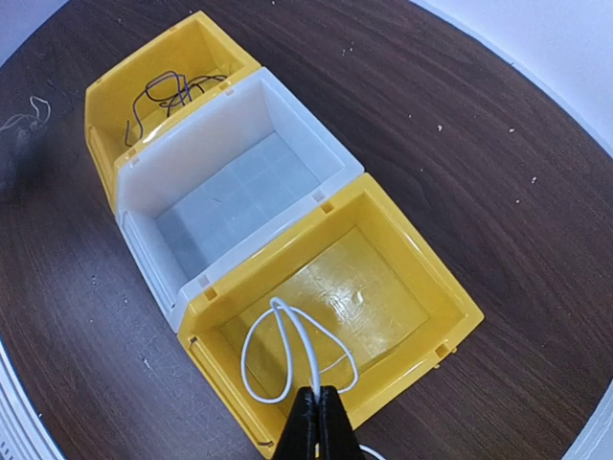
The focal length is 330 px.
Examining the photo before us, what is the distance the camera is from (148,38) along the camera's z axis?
366mm

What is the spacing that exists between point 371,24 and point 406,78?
0.318 feet

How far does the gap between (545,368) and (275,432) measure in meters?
0.245

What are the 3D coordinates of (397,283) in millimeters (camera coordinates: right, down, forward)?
(70, 45, 257)

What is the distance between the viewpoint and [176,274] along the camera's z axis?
25.1cm

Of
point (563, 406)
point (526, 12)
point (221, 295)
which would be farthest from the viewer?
point (526, 12)

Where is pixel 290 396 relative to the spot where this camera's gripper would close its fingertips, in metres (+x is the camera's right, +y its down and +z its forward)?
(-0.018, 0.081, 0.146)

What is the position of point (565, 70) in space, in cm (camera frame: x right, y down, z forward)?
(31.2, -19.3, 28.0)

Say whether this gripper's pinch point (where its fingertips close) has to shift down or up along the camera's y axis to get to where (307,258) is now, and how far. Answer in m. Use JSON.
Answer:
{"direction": "up", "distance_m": 0.031}

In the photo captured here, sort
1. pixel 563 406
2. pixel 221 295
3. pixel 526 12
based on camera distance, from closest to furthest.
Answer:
1. pixel 221 295
2. pixel 563 406
3. pixel 526 12

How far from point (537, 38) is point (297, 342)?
0.432 metres

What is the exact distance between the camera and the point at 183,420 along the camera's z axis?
0.237 metres

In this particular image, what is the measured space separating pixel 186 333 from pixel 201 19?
0.280 metres

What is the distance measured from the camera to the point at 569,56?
0.262m

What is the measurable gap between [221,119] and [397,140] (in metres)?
0.163

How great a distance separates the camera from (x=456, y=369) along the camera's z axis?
237mm

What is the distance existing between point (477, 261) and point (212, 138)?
0.820 feet

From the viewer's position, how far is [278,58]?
0.333 meters

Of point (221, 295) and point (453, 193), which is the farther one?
point (453, 193)

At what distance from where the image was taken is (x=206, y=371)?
0.711ft

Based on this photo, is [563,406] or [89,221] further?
[89,221]

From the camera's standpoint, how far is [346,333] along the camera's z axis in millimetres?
250

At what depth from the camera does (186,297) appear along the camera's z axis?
18.9cm

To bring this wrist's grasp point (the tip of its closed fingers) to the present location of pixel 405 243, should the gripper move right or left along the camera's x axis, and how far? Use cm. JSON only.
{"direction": "right", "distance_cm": 5.6}

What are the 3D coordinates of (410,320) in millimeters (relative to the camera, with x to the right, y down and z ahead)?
(80, 75, 248)

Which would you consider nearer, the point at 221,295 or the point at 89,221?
the point at 221,295

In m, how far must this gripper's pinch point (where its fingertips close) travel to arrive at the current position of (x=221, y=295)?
0.111
